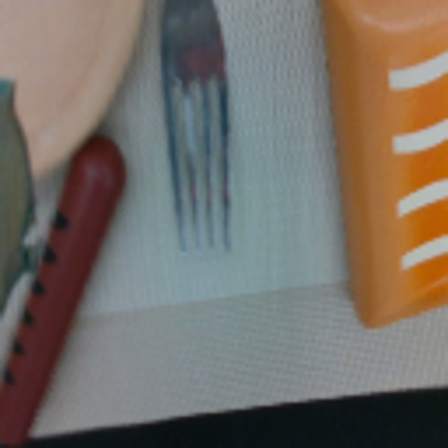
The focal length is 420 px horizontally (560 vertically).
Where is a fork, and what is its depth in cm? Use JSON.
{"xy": [194, 124], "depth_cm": 17.7}
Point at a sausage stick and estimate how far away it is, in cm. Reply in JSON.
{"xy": [54, 281], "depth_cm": 18.3}
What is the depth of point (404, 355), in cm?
20.0
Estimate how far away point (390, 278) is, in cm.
18.0
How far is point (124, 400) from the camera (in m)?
0.213
